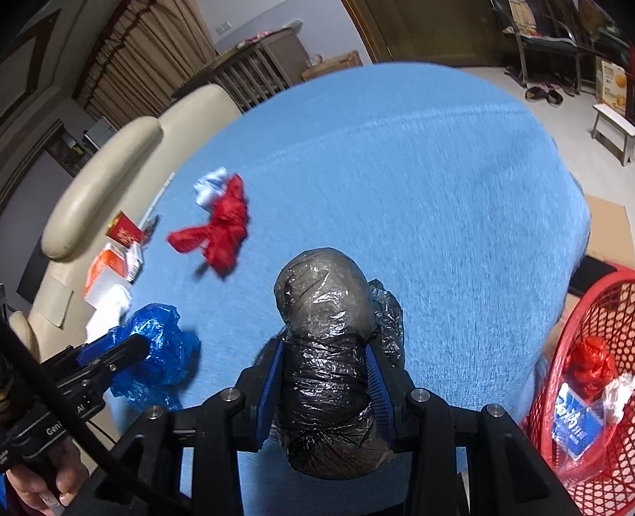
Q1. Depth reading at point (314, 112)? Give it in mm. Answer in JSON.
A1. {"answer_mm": 420}

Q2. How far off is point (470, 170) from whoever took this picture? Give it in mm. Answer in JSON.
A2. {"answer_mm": 191}

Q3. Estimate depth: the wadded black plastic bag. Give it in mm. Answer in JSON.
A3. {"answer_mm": 106}

